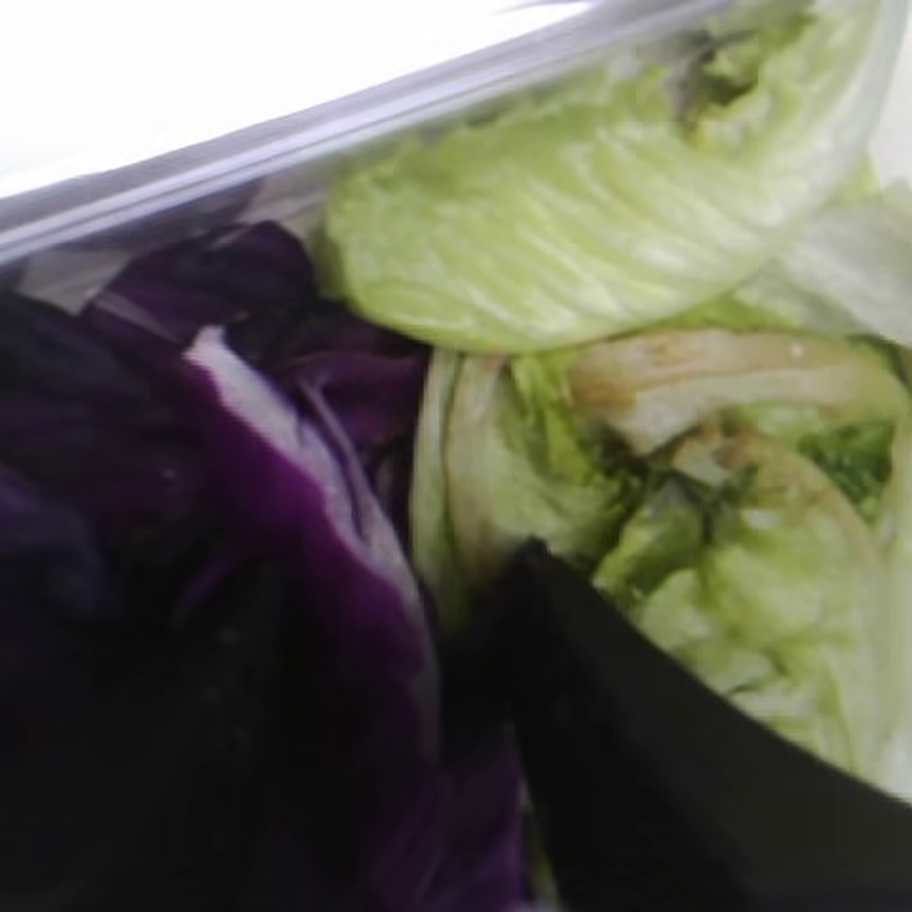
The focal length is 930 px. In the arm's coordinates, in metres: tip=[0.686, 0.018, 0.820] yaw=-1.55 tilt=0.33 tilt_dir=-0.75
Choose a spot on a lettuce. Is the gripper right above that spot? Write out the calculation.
Lettuce: pixel (603, 249)
Spot straight below the gripper: (402, 627)
Error right in the image ≈ 0.025 m
Error up in the image ≈ 0.048 m
Image right, in the arm's axes = (cos(yaw), sin(yaw)) = (cos(-1.55), sin(-1.55)) = (0.021, -1.000)
Image up, in the arm's axes = (-sin(yaw), cos(yaw)) = (1.000, 0.021)
Move = error right × image right + error up × image up = 0.025 × (0.021, -1.000) + 0.048 × (1.000, 0.021) = (0.049, -0.024) m
Target = tip + move = (0.686, 0.018) + (0.049, -0.024) = (0.735, -0.006) m
Distance to move = √(0.049² + (-0.024)²) = 0.055 m
Lined up (within 0.02 m)? 0.055 ≥ 0.02, so no
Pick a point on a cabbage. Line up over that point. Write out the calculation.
Cabbage: pixel (280, 494)
Spot straight below the gripper: (402, 627)
Error right in the image ≈ -0.016 m
Error up in the image ≈ 0.019 m
Image right, in the arm's axes = (cos(yaw), sin(yaw)) = (cos(-1.55), sin(-1.55)) = (0.021, -1.000)
Image up, in the arm's axes = (-sin(yaw), cos(yaw)) = (1.000, 0.021)
Move = error right × image right + error up × image up = -0.016 × (0.021, -1.000) + 0.019 × (1.000, 0.021) = (0.019, 0.016) m
Target = tip + move = (0.686, 0.018) + (0.019, 0.016) = (0.705, 0.034) m
Distance to move = √(0.019² + 0.016²) = 0.025 m
Already lined up (within 0.02 m)? 0.025 ≥ 0.02, so no
